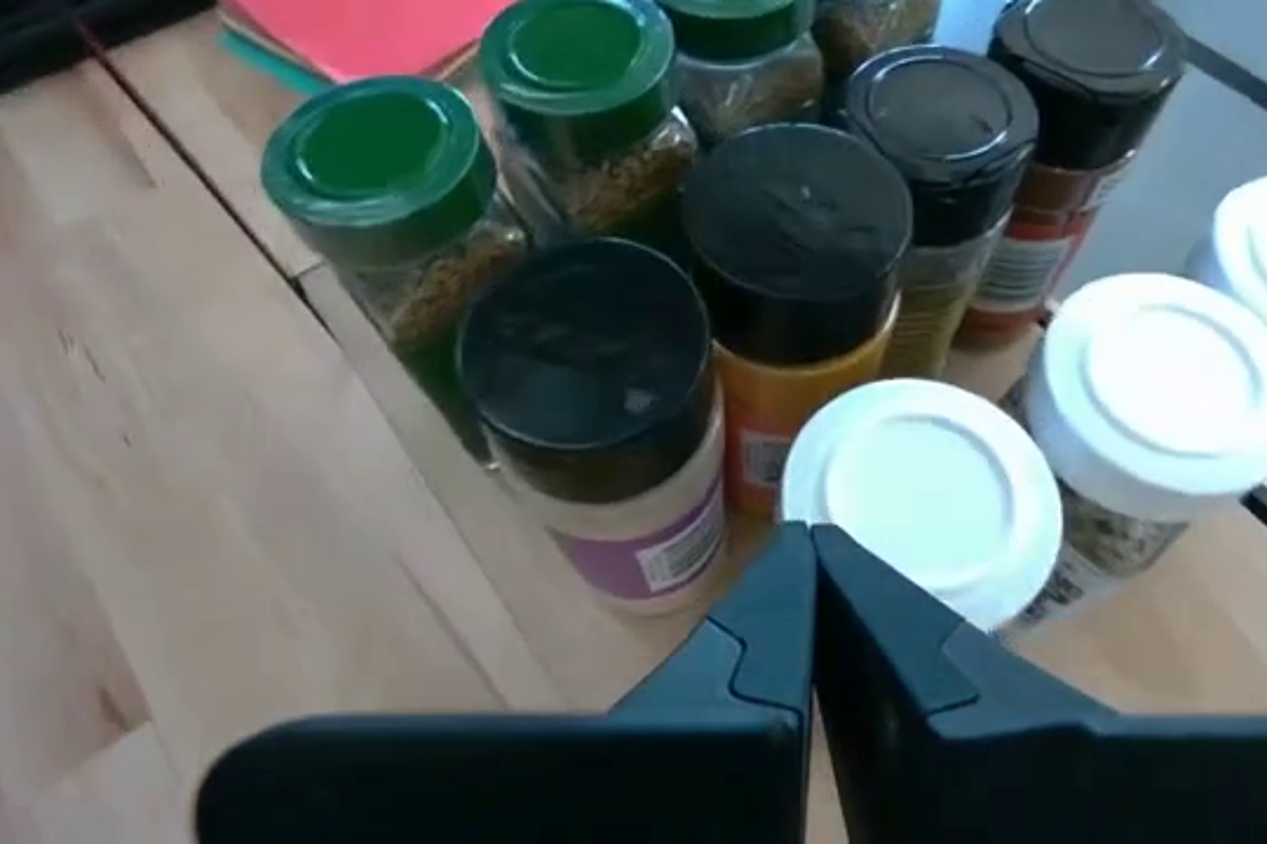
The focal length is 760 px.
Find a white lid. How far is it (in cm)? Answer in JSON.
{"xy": [916, 470], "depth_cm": 12.5}
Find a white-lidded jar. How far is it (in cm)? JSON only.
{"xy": [1160, 406], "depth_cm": 12.7}
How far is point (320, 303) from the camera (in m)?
0.322
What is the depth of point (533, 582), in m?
0.268
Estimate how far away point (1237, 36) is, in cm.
168.8
